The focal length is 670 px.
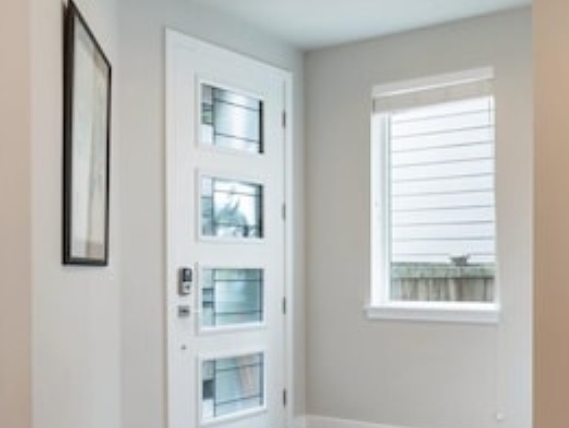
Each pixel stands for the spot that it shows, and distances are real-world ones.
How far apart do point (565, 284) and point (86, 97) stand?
2.11m

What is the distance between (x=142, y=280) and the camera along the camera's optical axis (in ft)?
13.0

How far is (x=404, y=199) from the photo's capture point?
453 centimetres

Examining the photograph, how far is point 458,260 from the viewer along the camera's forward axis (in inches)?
166

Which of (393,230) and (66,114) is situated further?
(393,230)

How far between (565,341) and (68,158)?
79.6 inches

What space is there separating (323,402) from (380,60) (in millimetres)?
2426

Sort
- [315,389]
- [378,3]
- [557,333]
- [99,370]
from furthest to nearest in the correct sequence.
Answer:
1. [315,389]
2. [378,3]
3. [99,370]
4. [557,333]

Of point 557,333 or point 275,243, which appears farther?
point 275,243

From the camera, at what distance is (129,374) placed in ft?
12.6

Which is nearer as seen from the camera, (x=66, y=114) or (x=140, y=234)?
(x=66, y=114)

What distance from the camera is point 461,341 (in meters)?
4.11

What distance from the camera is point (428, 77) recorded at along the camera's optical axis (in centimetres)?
437

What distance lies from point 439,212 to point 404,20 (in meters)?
1.23

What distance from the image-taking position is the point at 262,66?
4724mm

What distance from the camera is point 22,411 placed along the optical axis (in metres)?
2.24

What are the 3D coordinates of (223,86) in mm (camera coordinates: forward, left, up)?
(4477, 342, 784)

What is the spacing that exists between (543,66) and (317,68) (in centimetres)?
248

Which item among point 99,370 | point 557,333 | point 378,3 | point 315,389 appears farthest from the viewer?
point 315,389

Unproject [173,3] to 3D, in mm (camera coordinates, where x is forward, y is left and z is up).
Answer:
(4250, 596, 1202)

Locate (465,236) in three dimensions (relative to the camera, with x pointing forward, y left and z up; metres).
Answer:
(4.20, -1.17, -0.14)

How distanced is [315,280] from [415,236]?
2.79 feet

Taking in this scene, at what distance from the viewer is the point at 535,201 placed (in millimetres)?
2697
